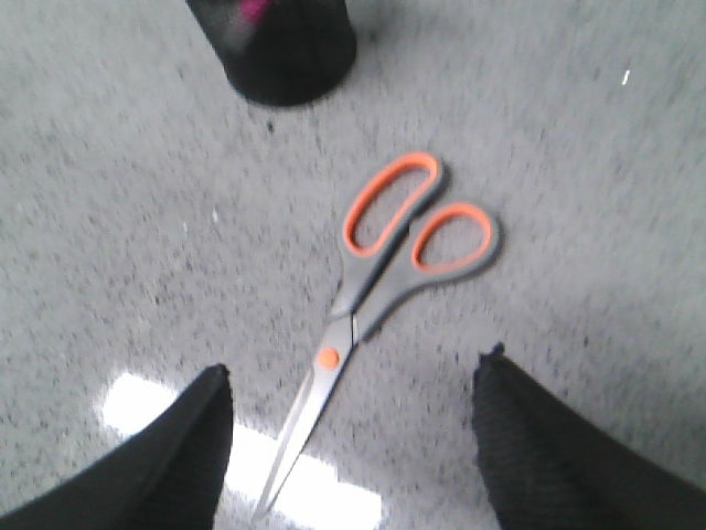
| fingertips to the scissors at pixel (x=383, y=271) | 0.156m |
